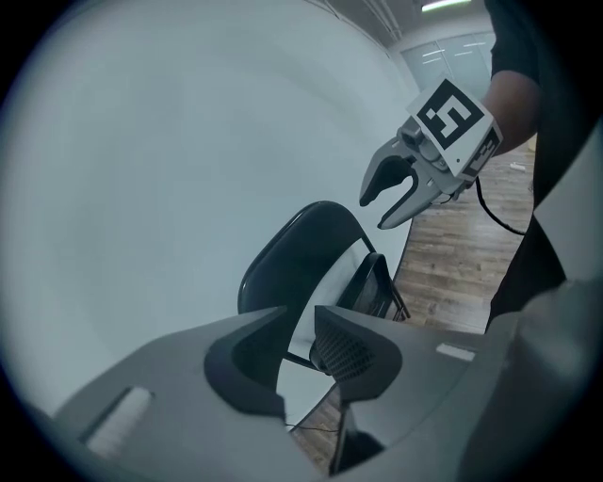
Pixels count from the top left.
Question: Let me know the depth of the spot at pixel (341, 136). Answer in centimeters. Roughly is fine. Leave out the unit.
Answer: 46

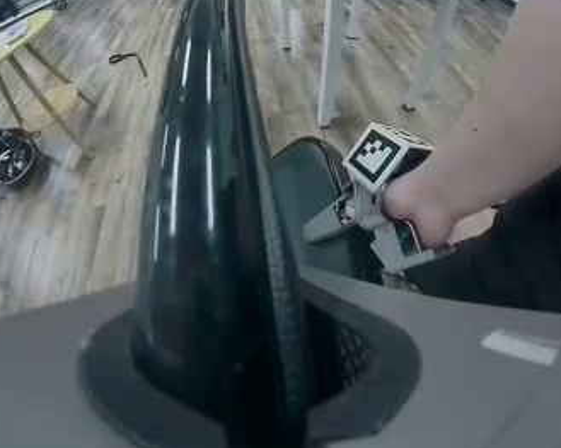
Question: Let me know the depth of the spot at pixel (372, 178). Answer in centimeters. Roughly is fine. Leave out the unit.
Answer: 28

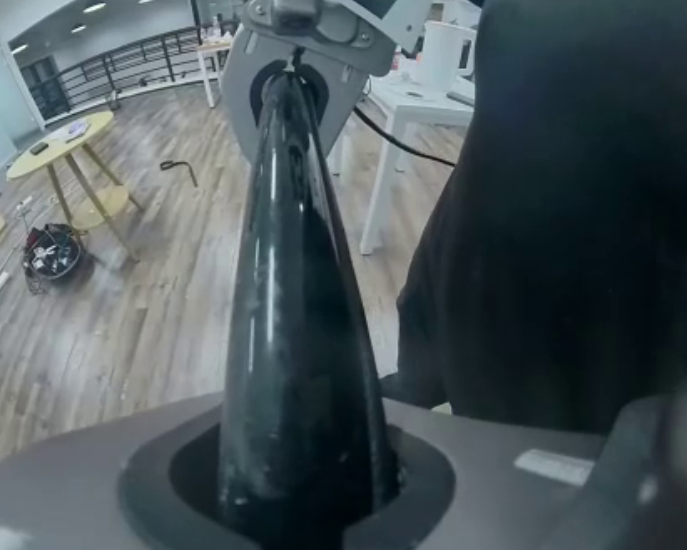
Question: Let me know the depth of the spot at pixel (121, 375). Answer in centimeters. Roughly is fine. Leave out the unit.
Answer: 74

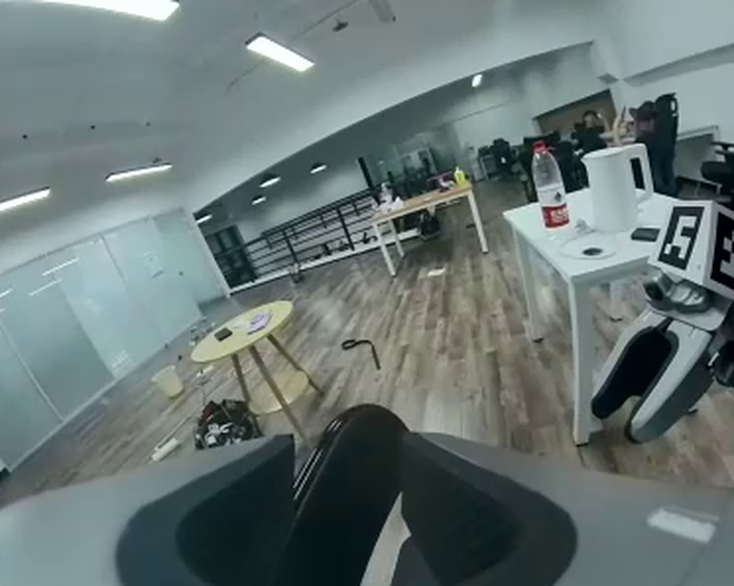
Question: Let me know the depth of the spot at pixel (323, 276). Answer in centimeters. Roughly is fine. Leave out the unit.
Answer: 479

